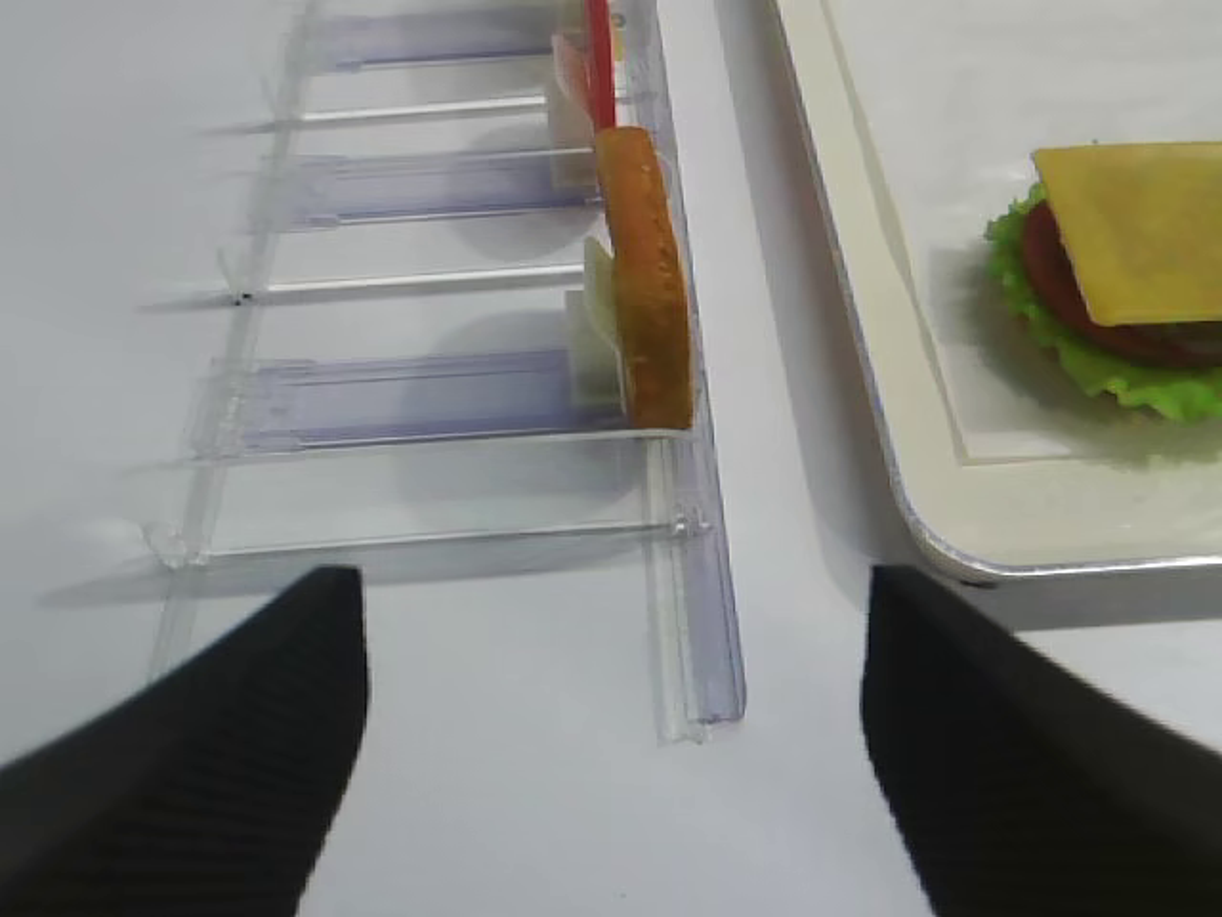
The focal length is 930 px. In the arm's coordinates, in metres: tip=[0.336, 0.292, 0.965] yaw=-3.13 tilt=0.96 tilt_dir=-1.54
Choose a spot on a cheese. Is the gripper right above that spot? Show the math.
Cheese: pixel (1138, 255)
Spot straight below the gripper: (629, 849)
Error right in the picture ≈ 0.170 m
Error up in the picture ≈ 0.166 m
Picture right, in the arm's axes = (cos(yaw), sin(yaw)) = (cos(-3.13), sin(-3.13)) = (-1.000, -0.012)
Picture up, in the arm's axes = (-sin(yaw), cos(yaw)) = (0.012, -1.000)
Move = error right · picture right + error up · picture up = 0.170 · (-1.000, -0.012) + 0.166 · (0.012, -1.000) = (-0.168, -0.168) m
New position = tip + move = (0.336, 0.292) + (-0.168, -0.168) = (0.168, 0.124) m
Length of the move = √((-0.168)² + (-0.168)²) = 0.238 m
Lined up (within 0.02 m)? 0.238 ≥ 0.02, so no
